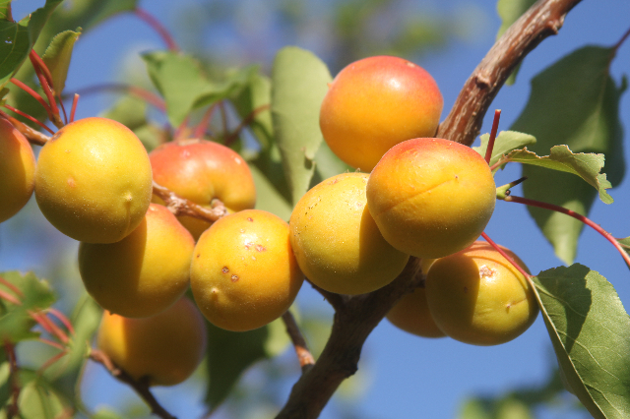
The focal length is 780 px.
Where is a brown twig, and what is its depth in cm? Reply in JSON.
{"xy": [189, 206], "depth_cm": 29.5}
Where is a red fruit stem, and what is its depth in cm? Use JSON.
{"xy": [492, 136], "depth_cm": 26.0}
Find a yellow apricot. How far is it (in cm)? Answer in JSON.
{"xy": [431, 197], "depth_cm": 23.7}
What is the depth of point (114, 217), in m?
0.250
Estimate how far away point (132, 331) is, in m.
0.352
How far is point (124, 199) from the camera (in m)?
0.251
